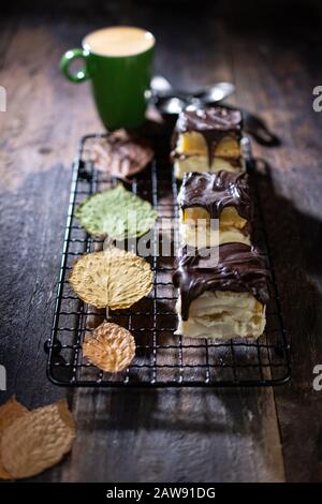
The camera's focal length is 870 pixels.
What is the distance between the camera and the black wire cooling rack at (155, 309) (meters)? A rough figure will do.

The camera is 0.68 m from the black wire cooling rack at (155, 309).

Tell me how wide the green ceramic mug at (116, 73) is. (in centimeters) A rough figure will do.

Close to 8 cm.

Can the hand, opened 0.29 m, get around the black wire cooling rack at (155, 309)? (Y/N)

Y

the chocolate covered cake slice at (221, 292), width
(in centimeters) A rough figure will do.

It measures about 7 cm.

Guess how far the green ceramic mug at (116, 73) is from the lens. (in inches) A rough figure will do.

It's roughly 33 in from the lens.

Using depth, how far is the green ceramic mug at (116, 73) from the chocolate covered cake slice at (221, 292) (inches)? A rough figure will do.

I'd say 12 in.

